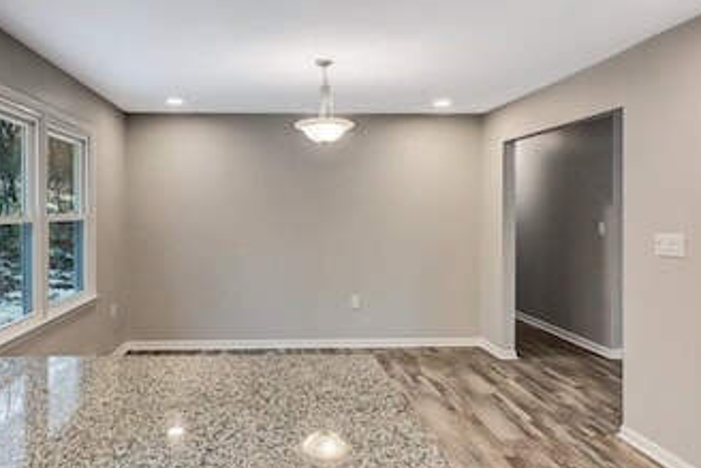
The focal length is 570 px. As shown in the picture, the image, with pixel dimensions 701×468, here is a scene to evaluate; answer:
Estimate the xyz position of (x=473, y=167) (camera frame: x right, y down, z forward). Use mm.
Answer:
(1198, -682, 5896)

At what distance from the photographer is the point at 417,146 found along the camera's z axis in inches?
229

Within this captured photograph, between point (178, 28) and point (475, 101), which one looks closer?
point (178, 28)

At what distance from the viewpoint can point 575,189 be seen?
20.7 feet

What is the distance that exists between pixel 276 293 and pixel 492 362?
2129 mm

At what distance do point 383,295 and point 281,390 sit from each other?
4.19m

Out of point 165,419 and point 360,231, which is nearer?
point 165,419

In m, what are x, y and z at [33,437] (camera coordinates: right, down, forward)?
(-0.73, 0.46, 1.23)

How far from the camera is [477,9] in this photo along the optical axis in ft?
9.11

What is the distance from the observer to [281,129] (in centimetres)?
557

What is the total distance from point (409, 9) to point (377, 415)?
78.5 inches

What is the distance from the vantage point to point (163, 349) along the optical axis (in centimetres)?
547

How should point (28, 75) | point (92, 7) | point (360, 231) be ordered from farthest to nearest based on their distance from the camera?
point (360, 231)
point (28, 75)
point (92, 7)

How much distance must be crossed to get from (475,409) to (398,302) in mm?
1805

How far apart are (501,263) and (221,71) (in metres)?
3.23

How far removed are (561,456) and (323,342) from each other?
8.96 feet

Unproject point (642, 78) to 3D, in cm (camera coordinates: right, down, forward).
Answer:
(165, -91, 346)

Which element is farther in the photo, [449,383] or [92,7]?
[449,383]

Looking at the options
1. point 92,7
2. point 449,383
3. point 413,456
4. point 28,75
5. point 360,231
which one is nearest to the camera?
point 413,456

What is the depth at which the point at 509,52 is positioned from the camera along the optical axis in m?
3.56

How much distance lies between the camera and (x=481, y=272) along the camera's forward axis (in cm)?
594

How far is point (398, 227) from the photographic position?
19.0ft

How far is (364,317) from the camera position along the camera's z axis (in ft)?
19.0
